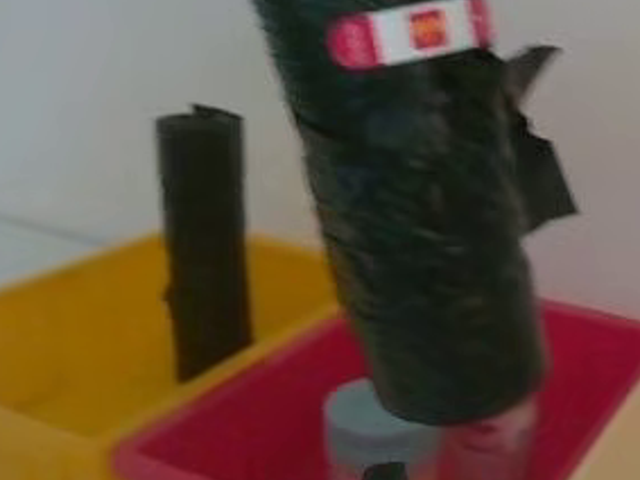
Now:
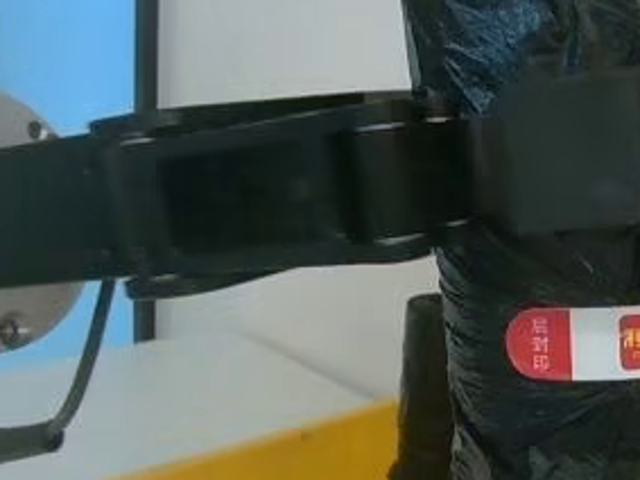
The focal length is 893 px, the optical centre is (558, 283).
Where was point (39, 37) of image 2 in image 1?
out of view
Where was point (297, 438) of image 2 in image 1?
[57, 274]
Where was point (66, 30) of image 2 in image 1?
out of view
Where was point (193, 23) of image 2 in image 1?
out of view
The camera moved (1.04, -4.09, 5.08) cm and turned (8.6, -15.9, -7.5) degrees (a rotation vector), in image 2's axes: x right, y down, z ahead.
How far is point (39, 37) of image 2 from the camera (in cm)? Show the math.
Same point in image 1: out of view, so can't triangulate
Depth ~ 111.1 cm
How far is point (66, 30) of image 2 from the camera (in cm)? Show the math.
Same point in image 1: out of view, so can't triangulate
Depth ~ 106.3 cm
